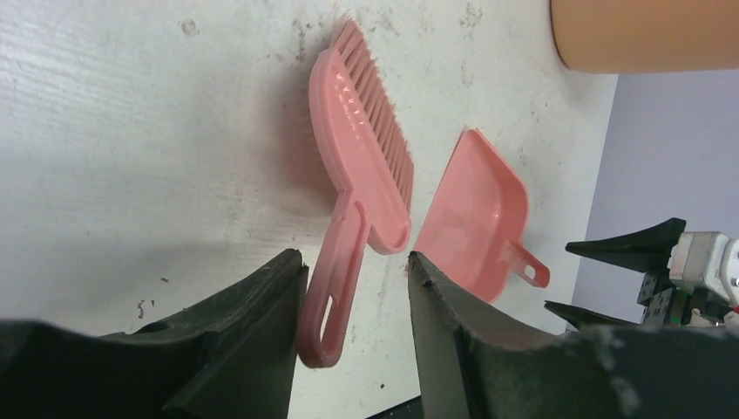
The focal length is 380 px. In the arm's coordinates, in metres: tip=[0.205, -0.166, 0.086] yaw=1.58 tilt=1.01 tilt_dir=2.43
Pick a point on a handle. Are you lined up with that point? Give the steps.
Handle: pixel (332, 285)
Where the gripper would land if it went straight down: (248, 223)
Gap right in the image: about -0.020 m, ignoring height (the point only appears right of the landing spot because of the viewpoint)
Gap up in the image: about -0.004 m
Image right, in the arm's axes = (cos(yaw), sin(yaw)) = (cos(1.58), sin(1.58)) = (-0.009, 1.000)
Image up, in the arm's axes = (-sin(yaw), cos(yaw)) = (-1.000, -0.009)
Move = gap right * image right + gap up * image up = -0.020 * (-0.009, 1.000) + (-0.004) * (-1.000, -0.009) = (0.004, -0.020) m
New position = tip + move = (0.205, -0.166) + (0.004, -0.020) = (0.209, -0.186) m
Distance to move = sqrt(0.004^2 + (-0.020)^2) = 0.02040 m
Lined up (within 0.02 m)? 0.02040 >= 0.02, so no
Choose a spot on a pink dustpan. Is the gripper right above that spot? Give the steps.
Pink dustpan: pixel (471, 233)
Where the gripper would land if it went straight down: (248, 223)
Gap right in the image: about 0.243 m
Gap up in the image: about -0.048 m
Image right, in the arm's axes = (cos(yaw), sin(yaw)) = (cos(1.58), sin(1.58)) = (-0.009, 1.000)
Image up, in the arm's axes = (-sin(yaw), cos(yaw)) = (-1.000, -0.009)
Move = gap right * image right + gap up * image up = 0.243 * (-0.009, 1.000) + (-0.048) * (-1.000, -0.009) = (0.046, 0.243) m
New position = tip + move = (0.205, -0.166) + (0.046, 0.243) = (0.251, 0.077) m
Distance to move = sqrt(0.046^2 + 0.243^2) = 0.247 m
Lined up (within 0.02 m)? 0.247 >= 0.02, so no
